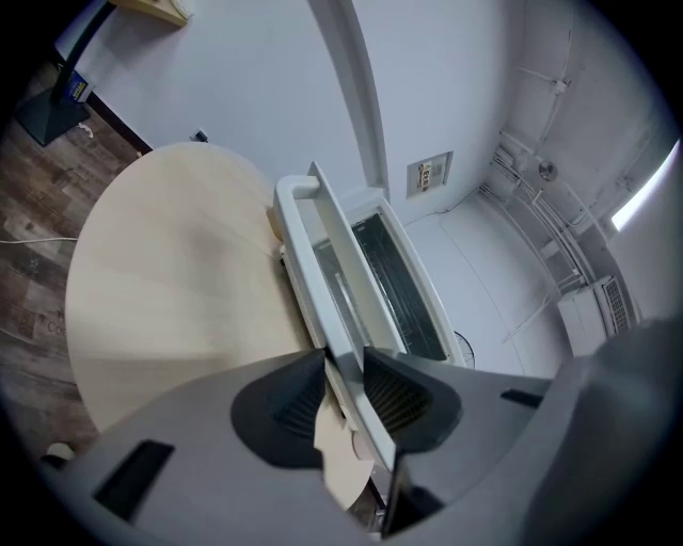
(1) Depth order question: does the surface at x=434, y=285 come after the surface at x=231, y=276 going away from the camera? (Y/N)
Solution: Y
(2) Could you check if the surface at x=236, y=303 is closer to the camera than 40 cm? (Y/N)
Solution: Y
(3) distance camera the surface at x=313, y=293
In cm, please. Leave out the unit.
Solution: 11.0
